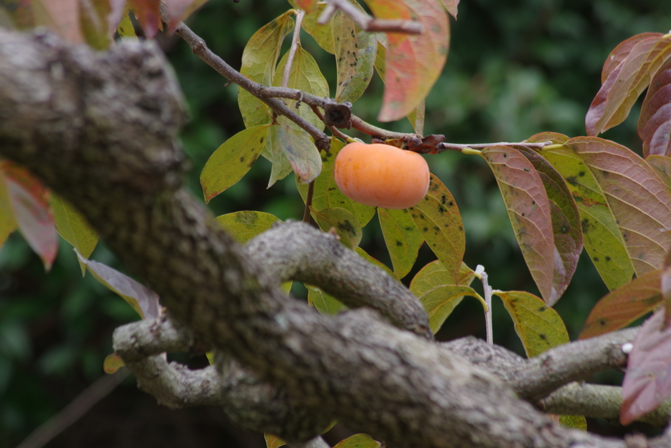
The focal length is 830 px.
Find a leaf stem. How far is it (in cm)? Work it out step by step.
Pixel: (487, 300)
Endpoints: (481, 264), (492, 343)
Span in pixels = √((492 − 481)² + (343 − 264)²) = 80 px
Actual span ≈ 6.2 cm
Depth = focal length × actual span / span in pixels = 830 × 6.2 / 80 = 64.3 cm
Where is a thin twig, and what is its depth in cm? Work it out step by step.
Pixel: (488, 145)
Endpoints: (436, 146), (552, 143)
Span in pixels = √((552 − 436)² + (146 − 143)²) = 116 px
Actual span ≈ 8.2 cm
Depth = focal length × actual span / span in pixels = 830 × 8.2 / 116 = 58.7 cm
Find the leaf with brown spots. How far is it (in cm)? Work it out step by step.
Pixel: (559, 223)
Endpoints: (535, 151), (565, 290)
Span in pixels = √((565 − 535)² + (290 − 151)²) = 142 px
Actual span ≈ 10.1 cm
Depth = focal length × actual span / span in pixels = 830 × 10.1 / 142 = 59.0 cm
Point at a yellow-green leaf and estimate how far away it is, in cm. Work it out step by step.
Pixel: (593, 218)
Endpoints: (562, 146), (624, 283)
Span in pixels = √((624 − 562)² + (283 − 146)²) = 150 px
Actual span ≈ 11.0 cm
Depth = focal length × actual span / span in pixels = 830 × 11.0 / 150 = 60.9 cm
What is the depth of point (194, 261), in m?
0.394
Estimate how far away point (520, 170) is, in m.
0.580
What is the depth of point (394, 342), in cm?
42.9
